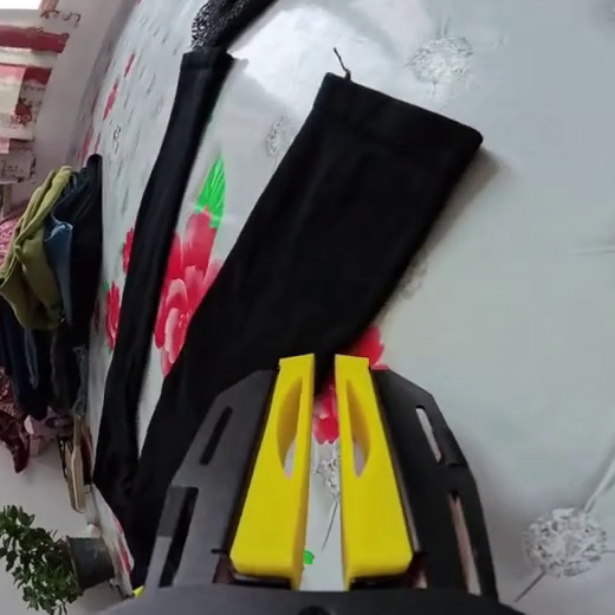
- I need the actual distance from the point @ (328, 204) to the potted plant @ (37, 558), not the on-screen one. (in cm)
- Around 150.5 centimetres
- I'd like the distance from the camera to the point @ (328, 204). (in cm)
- Around 19.8 centimetres
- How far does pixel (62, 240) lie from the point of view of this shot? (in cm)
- Around 65.1 centimetres
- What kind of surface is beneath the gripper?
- A pale cover with red flowers
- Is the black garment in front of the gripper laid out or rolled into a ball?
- Laid out
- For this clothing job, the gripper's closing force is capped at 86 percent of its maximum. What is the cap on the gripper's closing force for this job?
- The closing force is capped at 86 percent of its maximum.
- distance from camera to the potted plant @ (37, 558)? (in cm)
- Around 74.6 centimetres
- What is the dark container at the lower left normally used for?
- Growing a plant
